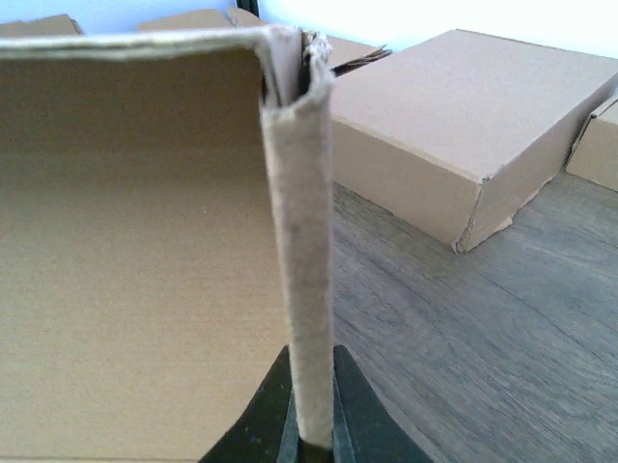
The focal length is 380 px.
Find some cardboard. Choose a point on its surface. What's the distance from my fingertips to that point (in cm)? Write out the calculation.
Where the fingertips would meet: at (313, 367), depth ≈ 9.5 cm
Cardboard: at (454, 127), depth ≈ 27.4 cm
Ahead = object depth − fingertip depth = 27.4 − 9.5 = 17.9 cm
Right of the fingertips ≈ 10.6 cm
Down from the fingertips ≈ -11.0 cm
Total distance = √(ahead² + right² + down²) = √(17.9² + 10.6² + (-11.0)²) = 23.5 cm
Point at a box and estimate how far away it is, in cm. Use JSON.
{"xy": [145, 332], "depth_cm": 11.6}
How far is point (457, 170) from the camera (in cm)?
23.7
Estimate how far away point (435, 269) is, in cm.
25.7
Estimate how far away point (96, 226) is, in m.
0.104
